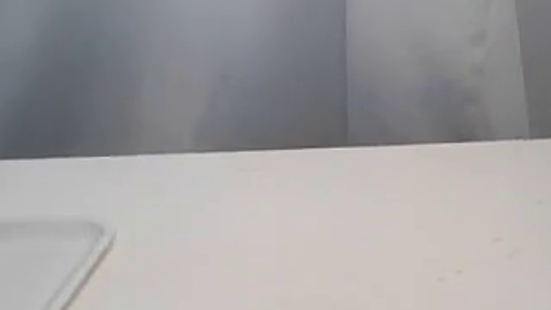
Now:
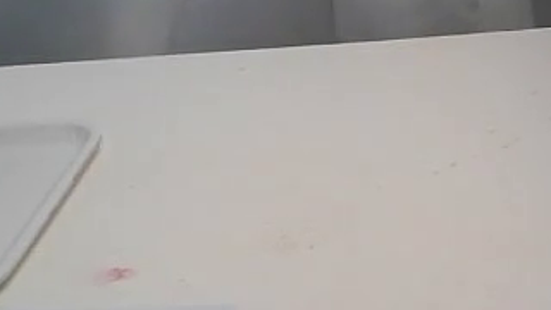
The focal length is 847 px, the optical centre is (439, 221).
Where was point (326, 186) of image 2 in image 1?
[332, 290]
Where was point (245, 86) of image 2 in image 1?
[258, 187]
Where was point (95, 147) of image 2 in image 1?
[108, 243]
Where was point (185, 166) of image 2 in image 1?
[194, 265]
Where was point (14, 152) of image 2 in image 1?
[28, 246]
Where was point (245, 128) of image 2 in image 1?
[255, 229]
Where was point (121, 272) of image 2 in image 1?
out of view
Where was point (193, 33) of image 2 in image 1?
[210, 131]
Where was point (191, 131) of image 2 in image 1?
[203, 230]
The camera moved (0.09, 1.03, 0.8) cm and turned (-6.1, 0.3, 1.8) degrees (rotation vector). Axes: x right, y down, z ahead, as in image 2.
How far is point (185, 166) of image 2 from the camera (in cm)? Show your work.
Match in image 1: (194, 265)
Lens distortion: small
With the camera's turn undone = (194, 265) rotated by (6.1, -0.3, -1.8) degrees = (189, 183)
Parallax in y = 183 - 166 = 17 px
Pixels from centre = 183 - 221 = -38 px
Depth = (focal length · move down - pixels from centre · move ahead) / parallax = (847 · 1.03 - (-38) · 0.8) / 17 = (872.41 - (-30.4)) / 17 = 902.81 / 17 = 53.1 cm
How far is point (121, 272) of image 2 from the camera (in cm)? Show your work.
Match in image 1: out of view, so can't triangulate
Depth by eye ≈ 44.1 cm
